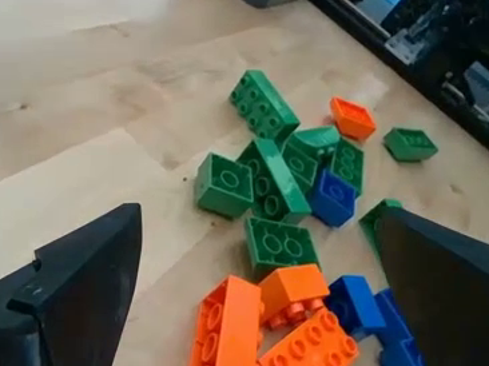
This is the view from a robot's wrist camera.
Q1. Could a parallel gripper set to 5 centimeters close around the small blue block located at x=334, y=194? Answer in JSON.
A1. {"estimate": true}

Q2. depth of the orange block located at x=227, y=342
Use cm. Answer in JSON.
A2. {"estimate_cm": 19.3}

